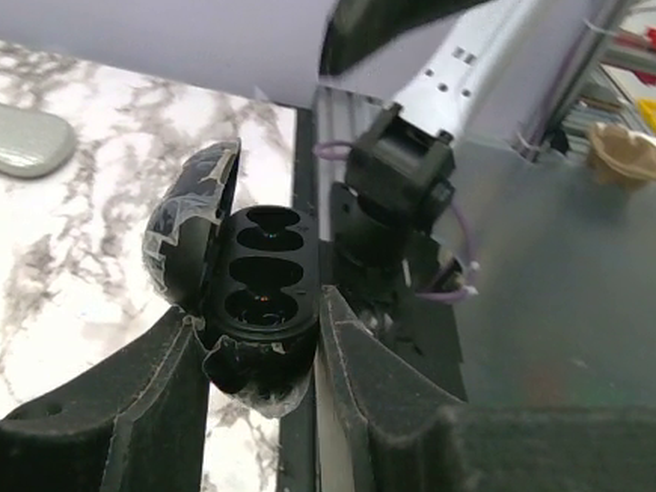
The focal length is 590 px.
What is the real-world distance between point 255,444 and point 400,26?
334mm

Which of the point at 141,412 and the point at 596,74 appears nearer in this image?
the point at 141,412

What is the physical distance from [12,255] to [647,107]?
3.132 metres

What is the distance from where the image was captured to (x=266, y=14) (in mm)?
703

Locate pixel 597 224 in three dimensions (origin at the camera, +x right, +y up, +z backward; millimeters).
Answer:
(329, 27, -740)

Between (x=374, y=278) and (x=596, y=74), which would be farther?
(x=596, y=74)

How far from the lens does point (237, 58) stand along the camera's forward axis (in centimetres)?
74.0

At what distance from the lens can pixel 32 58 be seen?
0.656 metres

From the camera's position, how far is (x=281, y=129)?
69.8cm

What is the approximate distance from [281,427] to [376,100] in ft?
1.665

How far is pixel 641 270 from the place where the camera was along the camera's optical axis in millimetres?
697

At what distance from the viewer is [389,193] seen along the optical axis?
0.474 metres

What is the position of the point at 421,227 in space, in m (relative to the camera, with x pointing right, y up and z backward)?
(0.077, 0.016, -0.496)

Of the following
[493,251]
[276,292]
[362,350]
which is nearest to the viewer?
[362,350]

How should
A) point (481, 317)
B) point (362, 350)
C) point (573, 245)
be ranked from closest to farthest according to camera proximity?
point (362, 350), point (481, 317), point (573, 245)

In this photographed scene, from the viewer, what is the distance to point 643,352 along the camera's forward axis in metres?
0.594

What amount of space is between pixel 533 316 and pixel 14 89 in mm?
583

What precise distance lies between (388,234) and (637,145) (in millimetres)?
506

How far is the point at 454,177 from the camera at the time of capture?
725 millimetres

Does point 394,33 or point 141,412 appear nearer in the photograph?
point 141,412

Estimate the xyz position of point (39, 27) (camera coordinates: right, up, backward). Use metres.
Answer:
(-0.359, 0.272, -0.703)

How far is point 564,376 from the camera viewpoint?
0.539 metres

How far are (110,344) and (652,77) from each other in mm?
1270
